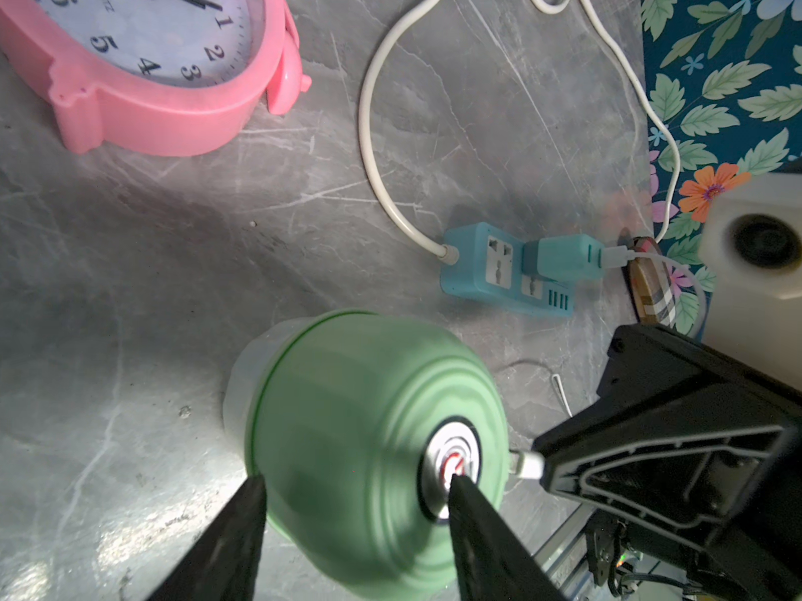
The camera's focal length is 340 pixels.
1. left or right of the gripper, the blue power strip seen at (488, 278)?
right
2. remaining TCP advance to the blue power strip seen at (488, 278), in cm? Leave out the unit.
16.9
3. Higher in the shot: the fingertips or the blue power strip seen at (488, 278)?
the blue power strip seen at (488, 278)
